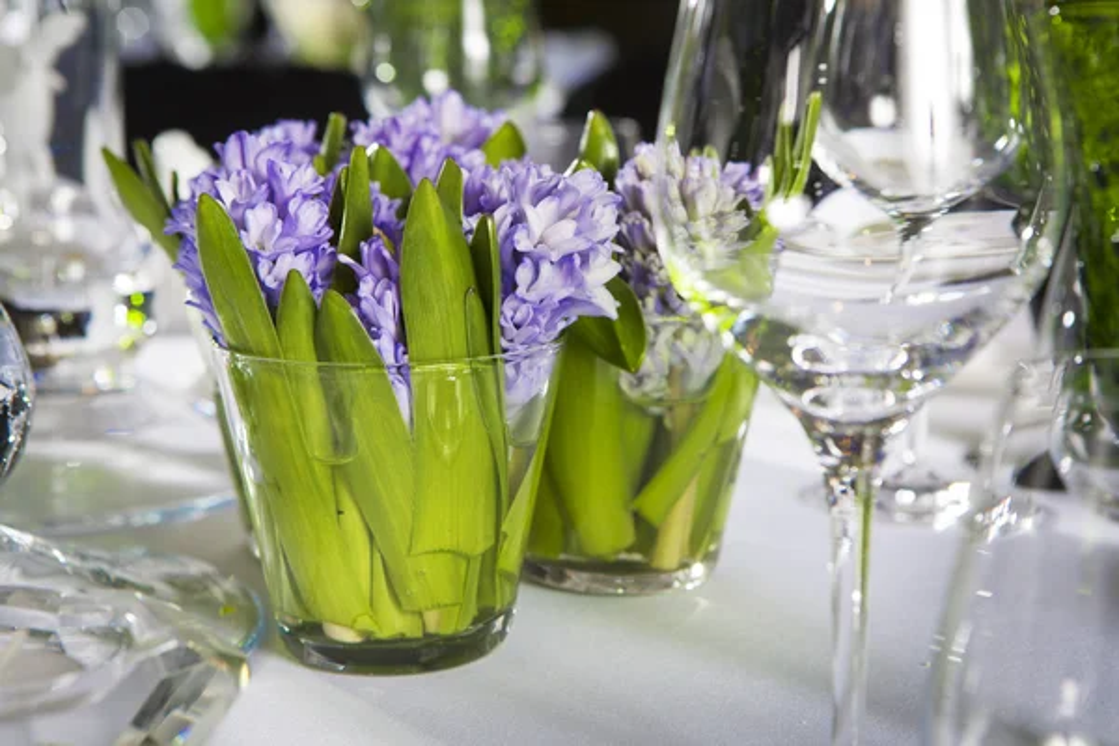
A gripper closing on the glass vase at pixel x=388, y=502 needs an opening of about 9 centimetres.
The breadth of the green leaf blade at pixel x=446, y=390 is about 2 centimetres.
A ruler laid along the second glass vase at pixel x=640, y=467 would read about 9 centimetres.
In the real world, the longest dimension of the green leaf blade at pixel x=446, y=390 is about 10 centimetres.
